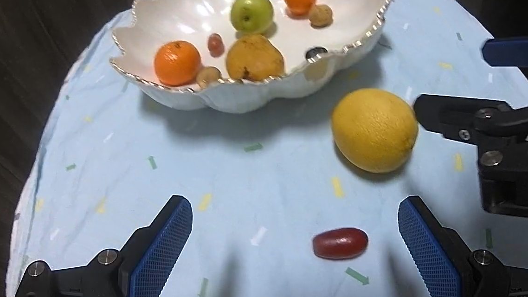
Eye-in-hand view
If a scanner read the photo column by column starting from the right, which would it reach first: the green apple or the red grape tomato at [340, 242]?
The red grape tomato.
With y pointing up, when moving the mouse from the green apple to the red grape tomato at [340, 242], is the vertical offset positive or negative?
Negative.
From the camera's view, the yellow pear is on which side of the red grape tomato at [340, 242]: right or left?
Left.
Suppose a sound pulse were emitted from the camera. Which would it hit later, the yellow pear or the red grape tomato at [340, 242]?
The yellow pear.
